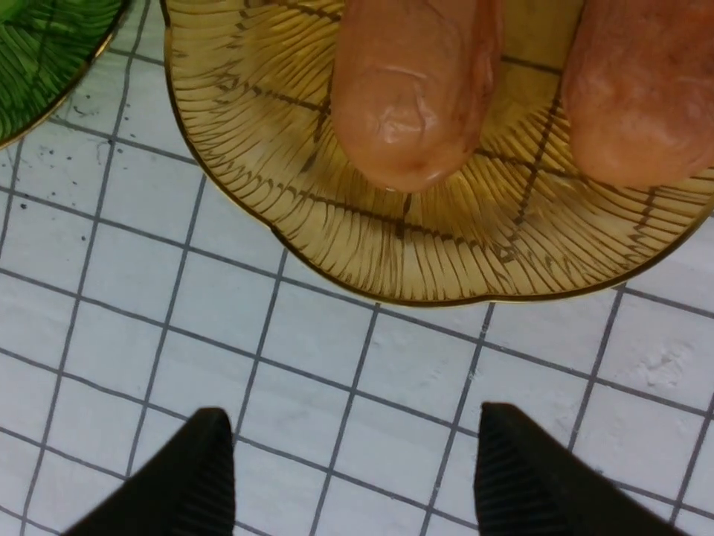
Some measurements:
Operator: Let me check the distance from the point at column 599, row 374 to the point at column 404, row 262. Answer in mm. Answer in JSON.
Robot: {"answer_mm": 96}
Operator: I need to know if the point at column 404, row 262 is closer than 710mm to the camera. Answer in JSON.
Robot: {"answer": true}
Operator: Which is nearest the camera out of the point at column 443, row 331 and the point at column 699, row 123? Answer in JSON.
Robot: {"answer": "point at column 699, row 123"}
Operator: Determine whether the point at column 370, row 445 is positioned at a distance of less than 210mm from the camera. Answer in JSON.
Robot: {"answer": false}
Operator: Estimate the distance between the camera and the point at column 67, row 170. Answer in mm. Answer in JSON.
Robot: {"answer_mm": 331}
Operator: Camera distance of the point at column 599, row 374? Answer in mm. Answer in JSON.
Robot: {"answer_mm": 294}
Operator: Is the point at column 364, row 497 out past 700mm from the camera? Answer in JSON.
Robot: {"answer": false}
